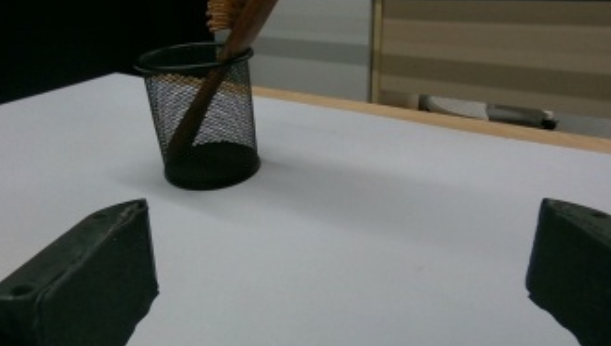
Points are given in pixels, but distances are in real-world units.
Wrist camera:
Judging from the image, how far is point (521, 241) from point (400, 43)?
52.2 in
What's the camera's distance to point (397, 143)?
15.2 in
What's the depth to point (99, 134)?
17.1 in
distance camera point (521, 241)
9.7 in
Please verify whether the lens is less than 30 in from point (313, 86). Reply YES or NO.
NO
